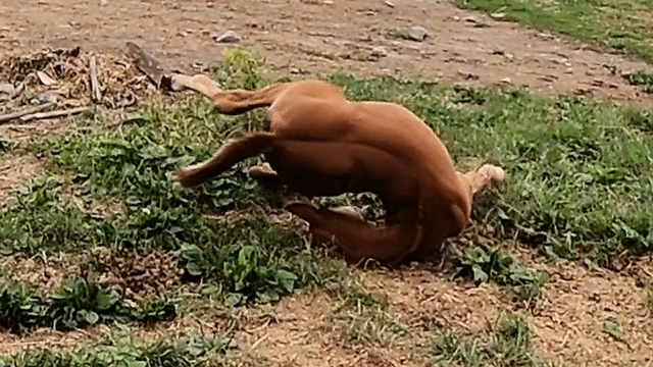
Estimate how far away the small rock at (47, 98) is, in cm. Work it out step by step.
Edge pixels: (37, 97), (57, 97)
Actual size ≈ 9.1 cm
Size in the image = 57 - 37 = 20 px
Focal length ≈ 1270 px
Depth = focal length * actual size / size in the image = 1270 * 9.1 / 20 = 577.9 cm
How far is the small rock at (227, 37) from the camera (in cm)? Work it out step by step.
Edge pixels: (214, 37), (241, 36)
Actual size ≈ 17.4 cm
Size in the image = sqrt((241 - 214)^2 + (37 - 36)^2) = 27 px
Depth = focal length * actual size / size in the image = 1270 * 17.4 / 27 = 818.4 cm
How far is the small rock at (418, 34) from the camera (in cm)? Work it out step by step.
Edge pixels: (407, 33), (429, 33)
Actual size ≈ 15.0 cm
Size in the image = 429 - 407 = 22 px
Depth = focal length * actual size / size in the image = 1270 * 15.0 / 22 = 865.9 cm
